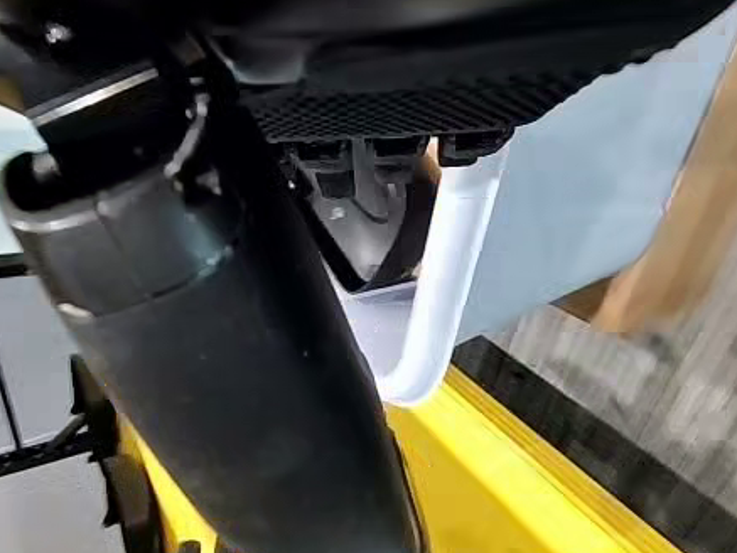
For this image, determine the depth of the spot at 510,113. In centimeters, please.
around 7.2 centimeters
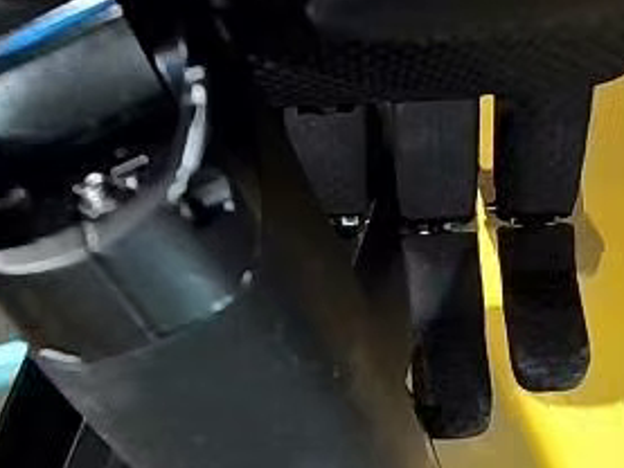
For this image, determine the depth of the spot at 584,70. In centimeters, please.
around 6.6 centimeters
